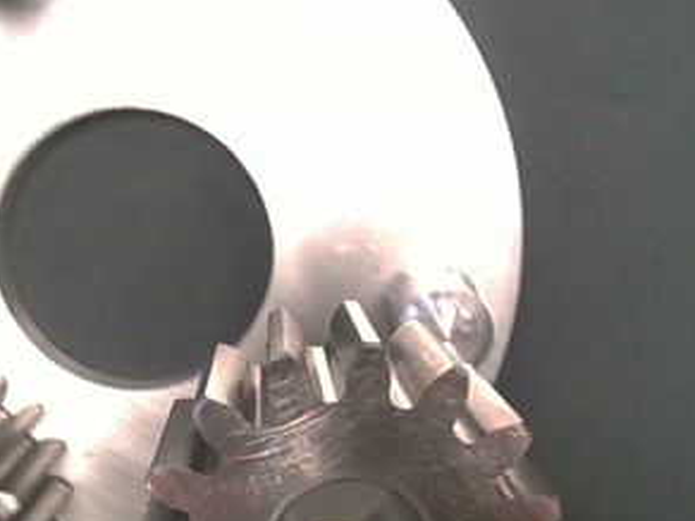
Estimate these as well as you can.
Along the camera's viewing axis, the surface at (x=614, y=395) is 172 mm out.
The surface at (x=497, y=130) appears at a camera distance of 158 mm.
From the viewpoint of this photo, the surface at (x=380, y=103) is 157 mm away.
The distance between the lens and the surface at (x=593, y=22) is 163 mm.
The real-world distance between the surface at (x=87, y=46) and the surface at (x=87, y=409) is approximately 63 mm.
